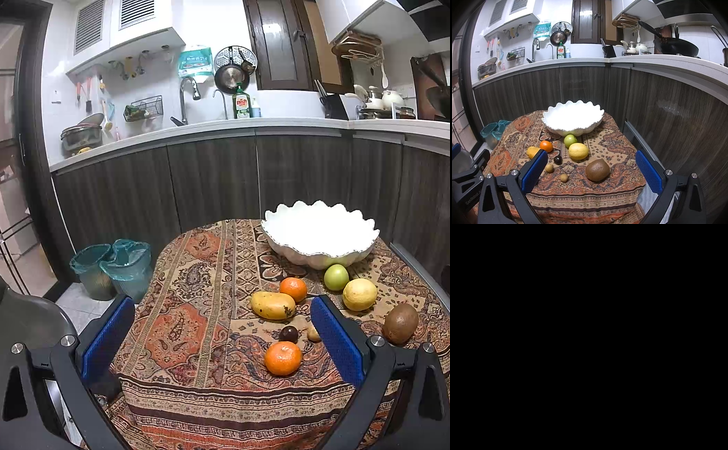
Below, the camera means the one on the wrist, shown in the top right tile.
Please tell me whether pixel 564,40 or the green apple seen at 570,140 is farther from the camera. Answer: pixel 564,40
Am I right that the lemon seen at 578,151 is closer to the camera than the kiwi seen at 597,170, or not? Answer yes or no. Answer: no
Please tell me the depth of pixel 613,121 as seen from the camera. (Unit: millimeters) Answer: 543 mm
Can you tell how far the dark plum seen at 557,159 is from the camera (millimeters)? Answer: 296 mm
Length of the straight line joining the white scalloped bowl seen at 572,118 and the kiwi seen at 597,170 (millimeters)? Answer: 356 mm
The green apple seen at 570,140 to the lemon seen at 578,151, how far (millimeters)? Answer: 66 mm
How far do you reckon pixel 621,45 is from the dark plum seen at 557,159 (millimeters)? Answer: 1420 mm
